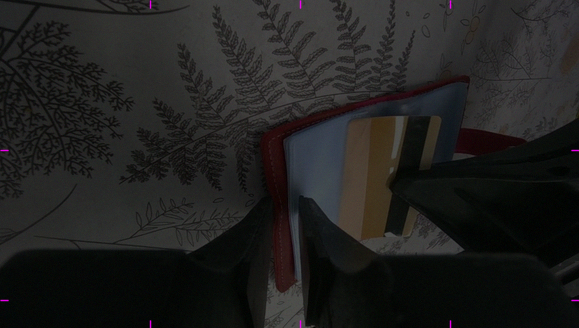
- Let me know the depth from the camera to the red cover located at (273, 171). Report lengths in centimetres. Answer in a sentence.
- It's roughly 13.7 centimetres from the lens.
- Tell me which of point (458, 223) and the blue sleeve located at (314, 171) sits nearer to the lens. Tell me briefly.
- Looks like the blue sleeve located at (314, 171).
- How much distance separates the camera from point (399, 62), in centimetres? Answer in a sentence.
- That's 16.2 centimetres.
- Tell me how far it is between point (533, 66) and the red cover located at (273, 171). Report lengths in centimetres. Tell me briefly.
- Looks like 26.6 centimetres.
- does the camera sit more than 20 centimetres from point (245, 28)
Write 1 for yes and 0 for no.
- 0
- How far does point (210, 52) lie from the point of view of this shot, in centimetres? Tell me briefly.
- Roughly 10.7 centimetres.
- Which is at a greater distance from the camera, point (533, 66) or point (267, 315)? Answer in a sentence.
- Point (533, 66) is further.
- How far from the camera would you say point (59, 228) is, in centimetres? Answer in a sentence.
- Point (59, 228) sits about 10.3 centimetres away.
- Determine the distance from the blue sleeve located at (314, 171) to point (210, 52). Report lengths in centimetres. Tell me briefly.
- ~7.4 centimetres
